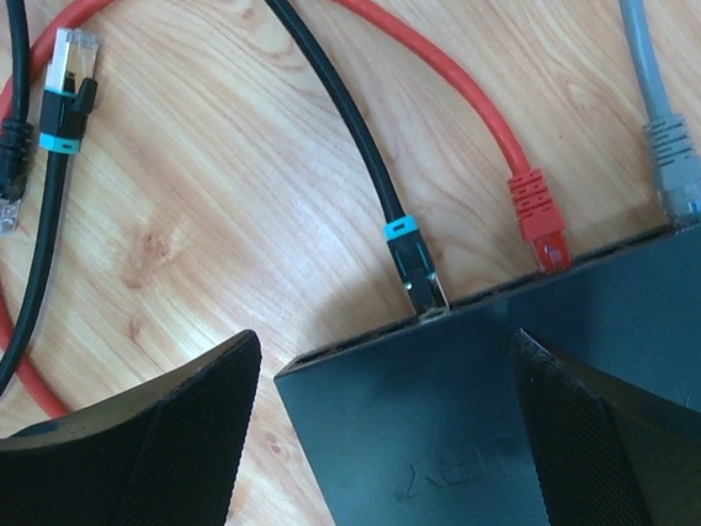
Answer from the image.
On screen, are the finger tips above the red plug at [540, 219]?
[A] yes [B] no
B
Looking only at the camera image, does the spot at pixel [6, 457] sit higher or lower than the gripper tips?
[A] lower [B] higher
A
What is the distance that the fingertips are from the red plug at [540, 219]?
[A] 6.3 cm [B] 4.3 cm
A
